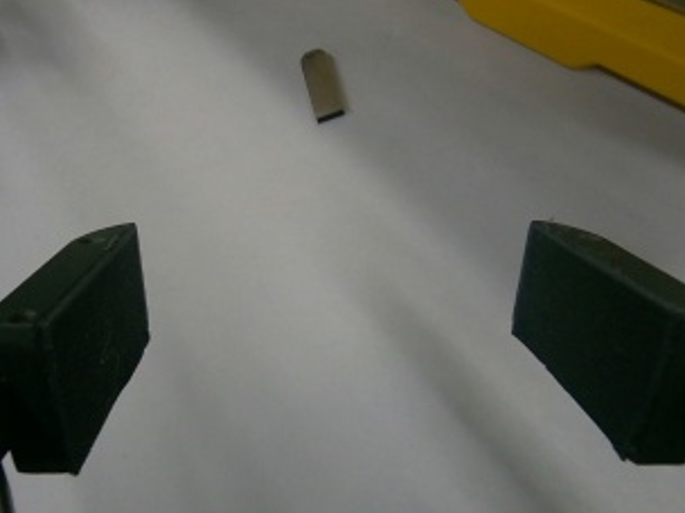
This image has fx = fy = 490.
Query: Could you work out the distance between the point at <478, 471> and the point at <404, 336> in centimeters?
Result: 4.4
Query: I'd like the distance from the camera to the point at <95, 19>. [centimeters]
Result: 27.2
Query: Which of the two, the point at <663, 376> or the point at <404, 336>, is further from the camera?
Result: point at <404, 336>
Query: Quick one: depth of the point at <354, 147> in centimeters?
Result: 19.6
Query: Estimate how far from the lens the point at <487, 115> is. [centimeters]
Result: 18.9
